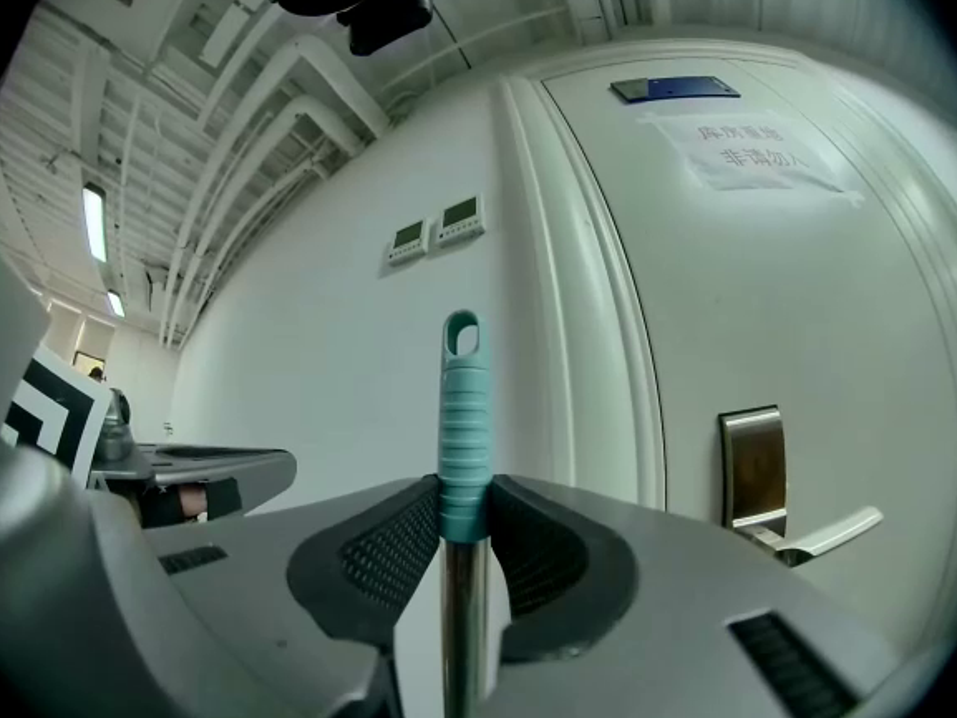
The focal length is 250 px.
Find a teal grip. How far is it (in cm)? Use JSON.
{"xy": [465, 435], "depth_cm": 9.8}
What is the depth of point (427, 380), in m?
0.342
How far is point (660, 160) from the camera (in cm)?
27.6
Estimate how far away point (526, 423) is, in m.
0.263
